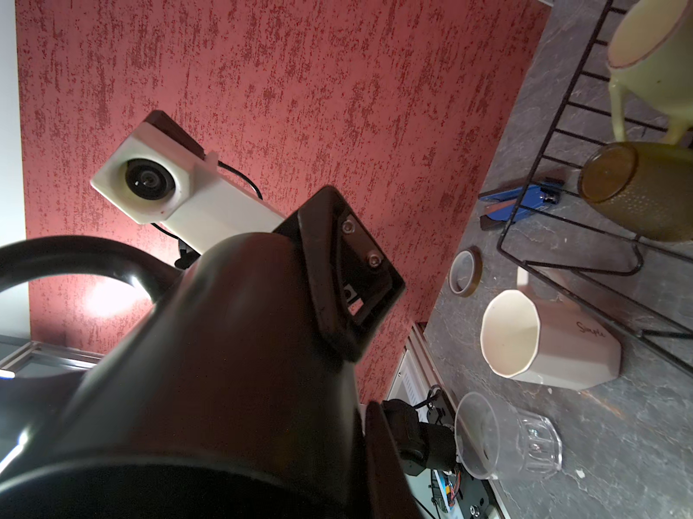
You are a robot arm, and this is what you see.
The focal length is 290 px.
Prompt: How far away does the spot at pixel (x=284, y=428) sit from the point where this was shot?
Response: 6 centimetres

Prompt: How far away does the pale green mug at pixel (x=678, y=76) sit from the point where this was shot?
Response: 20 centimetres

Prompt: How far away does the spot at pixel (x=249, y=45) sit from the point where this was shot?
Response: 56 centimetres

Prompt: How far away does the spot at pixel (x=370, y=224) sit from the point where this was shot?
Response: 69 centimetres

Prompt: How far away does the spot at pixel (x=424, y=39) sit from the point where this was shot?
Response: 58 centimetres

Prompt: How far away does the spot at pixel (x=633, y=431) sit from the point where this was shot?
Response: 27 centimetres

